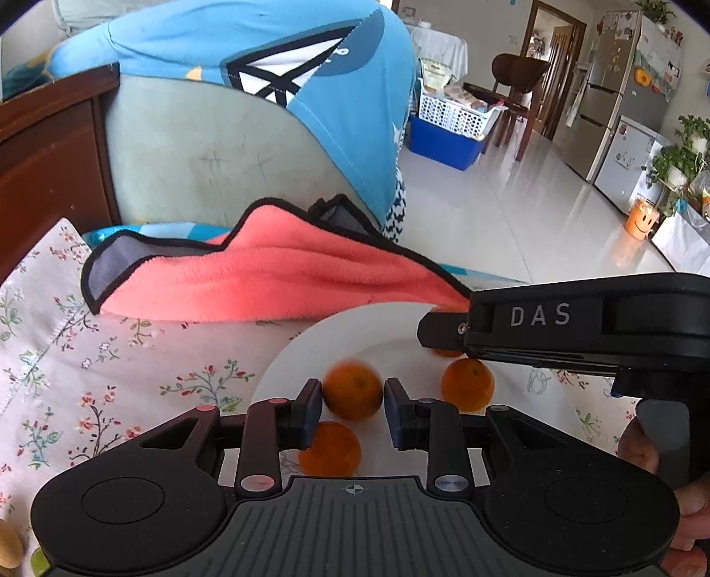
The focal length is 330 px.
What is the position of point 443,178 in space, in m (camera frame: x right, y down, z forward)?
(0.403, -0.594, 1.415)

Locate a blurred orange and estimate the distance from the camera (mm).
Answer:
(352, 389), 140 mm

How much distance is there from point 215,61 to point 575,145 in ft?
11.022

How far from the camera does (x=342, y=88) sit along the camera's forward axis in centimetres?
22.4

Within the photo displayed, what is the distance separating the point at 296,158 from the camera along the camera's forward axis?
268mm

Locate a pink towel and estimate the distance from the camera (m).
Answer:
(266,284), 0.225 m

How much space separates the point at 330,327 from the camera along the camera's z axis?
0.215 meters

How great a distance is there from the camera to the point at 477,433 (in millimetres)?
91

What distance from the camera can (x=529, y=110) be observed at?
1.762 metres

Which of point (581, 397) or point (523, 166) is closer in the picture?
point (581, 397)

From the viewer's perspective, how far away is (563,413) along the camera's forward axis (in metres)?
0.185

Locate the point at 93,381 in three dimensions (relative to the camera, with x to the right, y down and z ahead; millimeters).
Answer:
(-173, 49, 164)

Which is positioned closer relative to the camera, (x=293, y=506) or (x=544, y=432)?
(x=293, y=506)

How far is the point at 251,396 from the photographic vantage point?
0.185 meters

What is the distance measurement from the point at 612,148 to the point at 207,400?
3073 mm

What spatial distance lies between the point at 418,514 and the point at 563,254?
1.364 m

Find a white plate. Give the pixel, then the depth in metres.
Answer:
[310, 350], 0.200 metres

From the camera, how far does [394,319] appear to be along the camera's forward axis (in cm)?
23.1

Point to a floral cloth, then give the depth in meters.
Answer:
(89, 355), 0.178 meters

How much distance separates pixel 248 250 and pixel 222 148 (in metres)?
0.126

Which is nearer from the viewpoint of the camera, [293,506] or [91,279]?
[293,506]
